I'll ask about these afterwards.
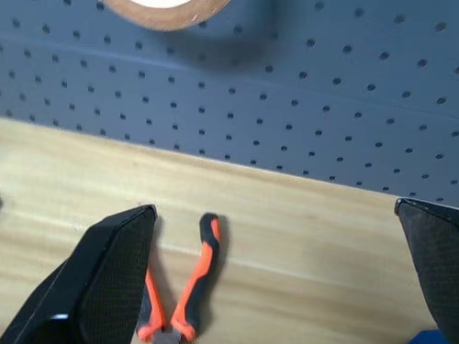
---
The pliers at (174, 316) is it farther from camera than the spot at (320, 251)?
Nope.
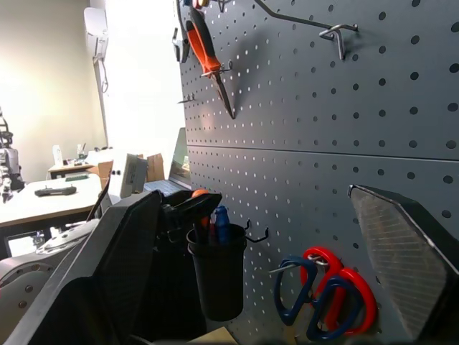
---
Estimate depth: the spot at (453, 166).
18.4 cm.
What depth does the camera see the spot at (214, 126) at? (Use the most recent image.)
53.3 cm.
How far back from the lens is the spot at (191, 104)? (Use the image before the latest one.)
31.6 cm.
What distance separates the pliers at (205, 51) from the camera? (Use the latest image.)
42.7 cm.
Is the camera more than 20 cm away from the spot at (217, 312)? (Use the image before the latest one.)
Yep.
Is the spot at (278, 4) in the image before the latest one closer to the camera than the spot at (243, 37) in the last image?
Yep.
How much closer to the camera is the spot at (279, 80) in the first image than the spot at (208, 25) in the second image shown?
21.5 cm.
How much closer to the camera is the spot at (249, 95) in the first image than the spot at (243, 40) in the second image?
10.7 cm.
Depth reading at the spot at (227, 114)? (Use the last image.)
47.8 cm.
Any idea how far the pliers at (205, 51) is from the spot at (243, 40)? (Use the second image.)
6.2 cm.
